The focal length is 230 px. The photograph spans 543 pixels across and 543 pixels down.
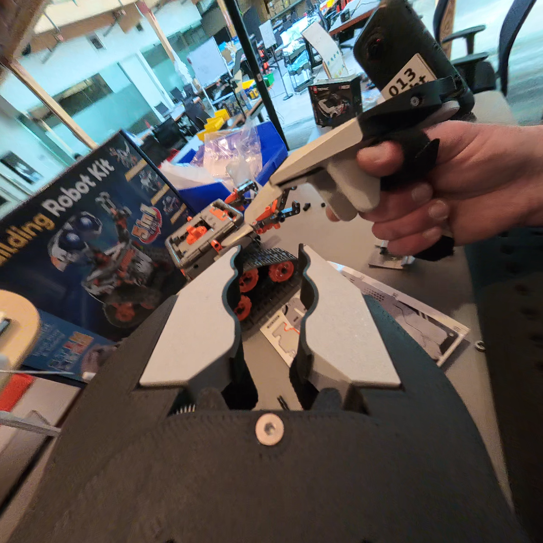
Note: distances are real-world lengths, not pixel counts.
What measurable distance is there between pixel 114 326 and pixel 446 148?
428 millimetres

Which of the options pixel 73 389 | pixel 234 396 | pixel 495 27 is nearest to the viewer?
pixel 234 396

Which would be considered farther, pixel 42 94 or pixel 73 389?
pixel 42 94

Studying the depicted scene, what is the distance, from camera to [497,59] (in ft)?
7.517

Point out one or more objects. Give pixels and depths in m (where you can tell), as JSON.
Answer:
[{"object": "dark blue kit box", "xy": [88, 235], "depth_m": 0.310}, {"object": "plastic bag", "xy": [232, 152]}, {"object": "black pole", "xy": [252, 67], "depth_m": 1.199}, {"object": "paper sheet", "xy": [396, 317]}, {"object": "grey table", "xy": [338, 243], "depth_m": 0.330}, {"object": "blue bin", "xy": [270, 155]}]

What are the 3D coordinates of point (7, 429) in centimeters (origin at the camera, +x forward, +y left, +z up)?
(39.2, 45.5, -27.1)

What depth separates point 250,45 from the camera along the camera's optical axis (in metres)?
1.143

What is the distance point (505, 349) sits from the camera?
0.171 metres

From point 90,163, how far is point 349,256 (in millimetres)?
374

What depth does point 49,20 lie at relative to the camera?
449.2 cm

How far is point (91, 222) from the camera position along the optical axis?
31.2 centimetres

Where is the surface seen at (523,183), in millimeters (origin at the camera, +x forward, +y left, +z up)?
(158, -175, 61)

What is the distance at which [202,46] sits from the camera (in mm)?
4783

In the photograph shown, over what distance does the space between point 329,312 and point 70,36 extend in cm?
829.6

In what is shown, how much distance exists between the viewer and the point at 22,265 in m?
0.264

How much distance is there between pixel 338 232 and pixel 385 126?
0.660 feet

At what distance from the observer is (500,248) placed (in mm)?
213

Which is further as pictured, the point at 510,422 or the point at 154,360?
the point at 510,422
